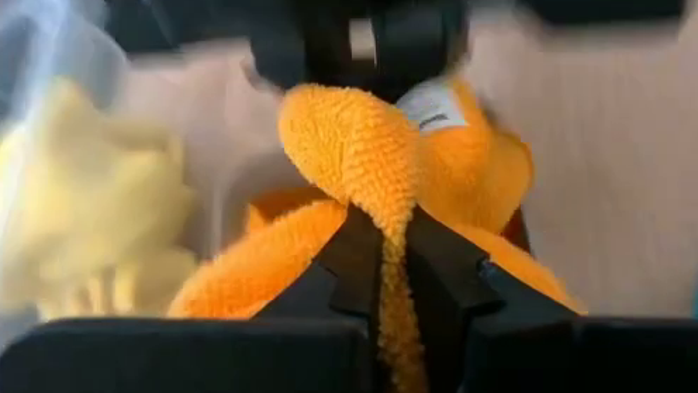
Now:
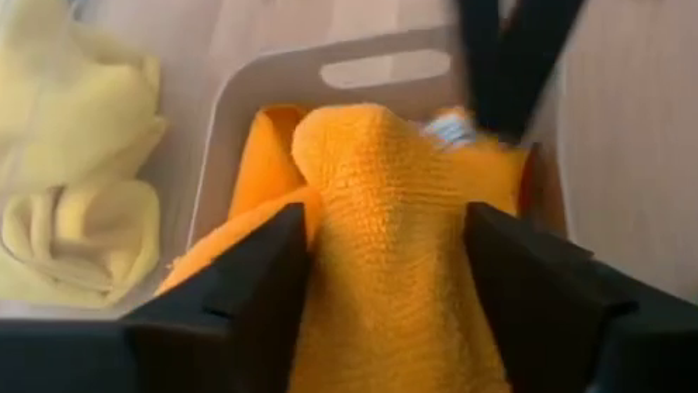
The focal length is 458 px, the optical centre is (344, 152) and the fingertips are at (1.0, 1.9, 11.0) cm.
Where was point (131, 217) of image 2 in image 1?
[175, 282]
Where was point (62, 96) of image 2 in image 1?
[102, 187]
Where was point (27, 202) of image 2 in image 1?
[85, 284]
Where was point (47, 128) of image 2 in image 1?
[91, 218]
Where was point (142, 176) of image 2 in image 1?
[180, 243]
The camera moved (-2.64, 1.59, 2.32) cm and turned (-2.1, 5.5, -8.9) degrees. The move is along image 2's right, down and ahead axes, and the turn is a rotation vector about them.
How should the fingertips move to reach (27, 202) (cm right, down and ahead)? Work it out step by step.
Same point in image 1: (85, 284)
Lens distortion: small, but the shift is too small to rely on once the turn is undone
Estimated depth ≈ 23.0 cm
Right of the camera ≈ -16.1 cm
Down from the camera ≈ 2.5 cm
From the fingertips = (right, down, depth) - fingertips = (-16.1, 2.5, 23.0) - (1.0, 1.9, 11.0) = (-17.1, 0.6, 12.0) cm
Between the fingers? no
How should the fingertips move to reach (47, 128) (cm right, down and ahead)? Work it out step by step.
Same point in image 1: (91, 218)
Lens distortion: small
With the camera's turn undone = (91, 218) rotated by (2.1, -5.5, 8.9) degrees = (25, 159)
Parallax in y = 159 - 128 = 31 px
Pixels from centre = 159 - 152 = 7 px
Depth = (focal length × move down - pixels from centre × move ahead) / parallax = (458 × 1.59 - 7 × 2.32) / 31 = (728.22 - 16.24) / 31 = 711.98 / 31 = 23.0 cm
Right of the camera ≈ -15.1 cm
Down from the camera ≈ -1.2 cm
From the fingertips = (right, down, depth) - fingertips = (-15.1, -1.2, 23.0) - (1.0, 1.9, 11.0) = (-16.1, -3.1, 12.0) cm
Between the fingers? no
